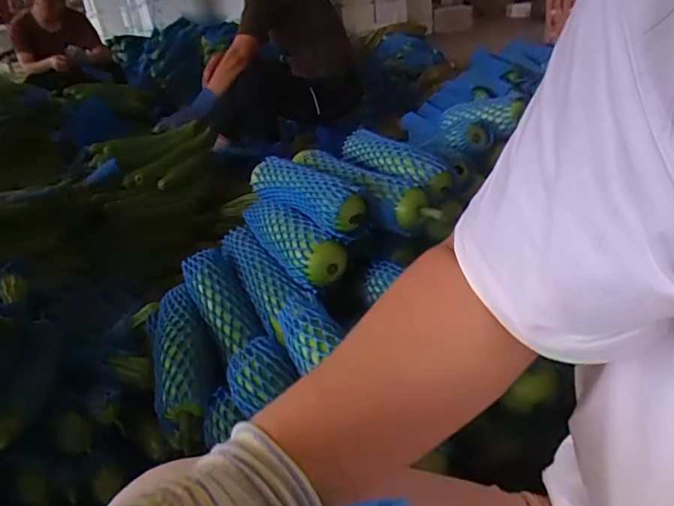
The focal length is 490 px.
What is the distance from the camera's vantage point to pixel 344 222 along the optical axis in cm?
60.1

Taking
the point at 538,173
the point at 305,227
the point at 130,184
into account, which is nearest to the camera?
the point at 538,173

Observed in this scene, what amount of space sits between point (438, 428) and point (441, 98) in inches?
44.67

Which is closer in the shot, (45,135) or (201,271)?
(201,271)

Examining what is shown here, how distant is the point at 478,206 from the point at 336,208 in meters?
0.32

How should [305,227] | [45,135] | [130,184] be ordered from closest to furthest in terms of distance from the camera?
[305,227], [130,184], [45,135]

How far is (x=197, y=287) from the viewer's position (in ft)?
2.17

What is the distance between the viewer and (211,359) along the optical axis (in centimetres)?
59.8

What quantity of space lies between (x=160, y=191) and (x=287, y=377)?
93.2 cm

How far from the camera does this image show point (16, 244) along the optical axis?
1.09m

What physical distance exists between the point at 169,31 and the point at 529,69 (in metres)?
1.96

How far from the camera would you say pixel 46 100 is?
1.62 metres

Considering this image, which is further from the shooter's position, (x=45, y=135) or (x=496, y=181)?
(x=45, y=135)

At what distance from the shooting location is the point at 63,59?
204.4cm

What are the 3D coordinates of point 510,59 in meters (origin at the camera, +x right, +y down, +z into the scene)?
(0.439, -0.490, 1.248)

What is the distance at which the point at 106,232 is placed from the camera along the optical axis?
121.2 centimetres

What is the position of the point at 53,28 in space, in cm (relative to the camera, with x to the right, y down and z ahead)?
(-115.9, -91.9, 201.3)

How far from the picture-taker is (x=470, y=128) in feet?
2.52

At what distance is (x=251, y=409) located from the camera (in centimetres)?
49.4

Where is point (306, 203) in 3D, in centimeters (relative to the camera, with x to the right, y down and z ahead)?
(-3.9, -6.4, 63.4)

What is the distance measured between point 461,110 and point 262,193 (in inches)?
15.30

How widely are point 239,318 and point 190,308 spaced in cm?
7.9

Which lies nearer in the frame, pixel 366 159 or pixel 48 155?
pixel 366 159
